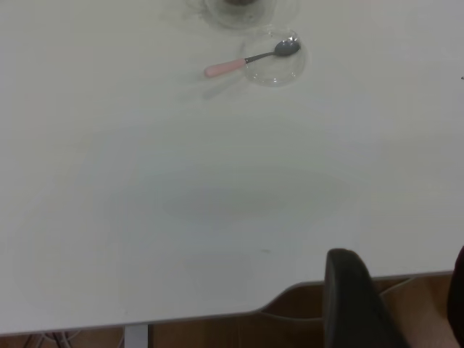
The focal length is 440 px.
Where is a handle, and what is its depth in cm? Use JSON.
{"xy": [212, 72], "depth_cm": 57.2}
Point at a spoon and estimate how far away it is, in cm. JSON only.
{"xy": [287, 47], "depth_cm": 58.4}
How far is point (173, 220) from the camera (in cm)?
49.1
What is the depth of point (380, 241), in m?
0.48
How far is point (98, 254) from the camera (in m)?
0.47
